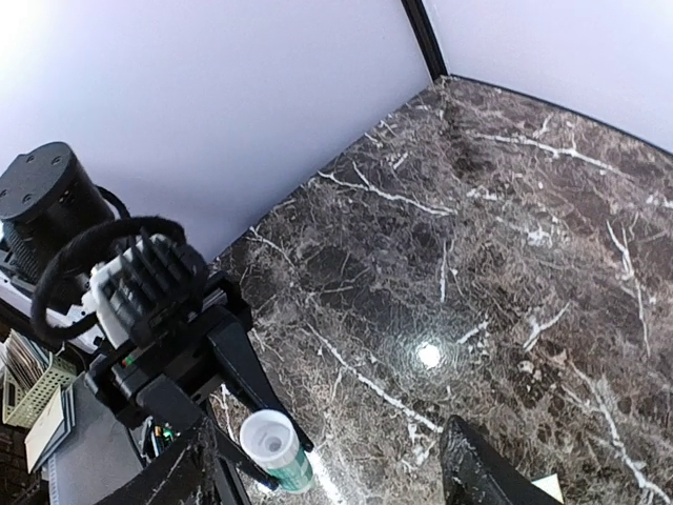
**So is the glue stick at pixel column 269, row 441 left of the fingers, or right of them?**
For the glue stick at pixel column 269, row 441, it's left.

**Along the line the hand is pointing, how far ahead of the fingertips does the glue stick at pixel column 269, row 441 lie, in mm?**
About 31 mm, forward only.

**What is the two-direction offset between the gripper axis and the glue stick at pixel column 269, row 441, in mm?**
It's 26 mm left and 49 mm down in the gripper's frame.

